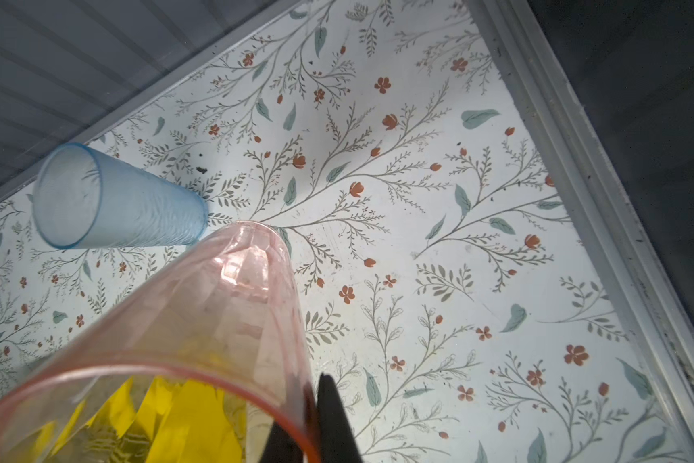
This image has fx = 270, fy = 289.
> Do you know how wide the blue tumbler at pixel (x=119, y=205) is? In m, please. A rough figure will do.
0.07 m or so.
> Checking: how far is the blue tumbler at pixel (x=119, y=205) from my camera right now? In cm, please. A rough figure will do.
Its depth is about 22 cm.
